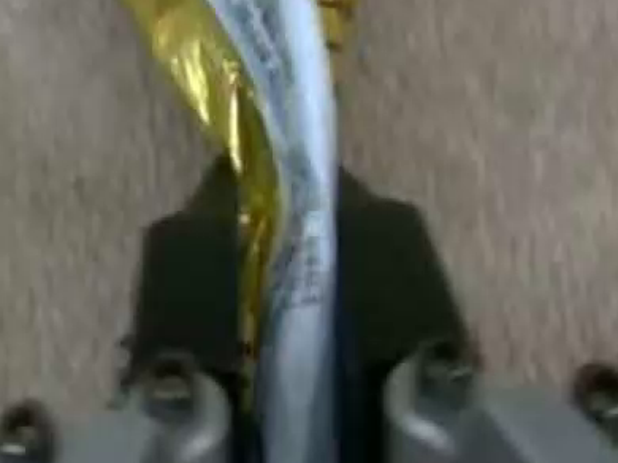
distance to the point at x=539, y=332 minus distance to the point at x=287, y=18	1.1 in
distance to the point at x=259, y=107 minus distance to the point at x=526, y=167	-1.1 in
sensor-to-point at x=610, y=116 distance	6.3 in
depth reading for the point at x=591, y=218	6.2 in
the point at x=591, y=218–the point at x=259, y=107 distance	2.7 in
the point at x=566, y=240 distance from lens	6.1 in
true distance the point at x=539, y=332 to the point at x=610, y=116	1.4 in
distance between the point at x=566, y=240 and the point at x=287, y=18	2.6 in
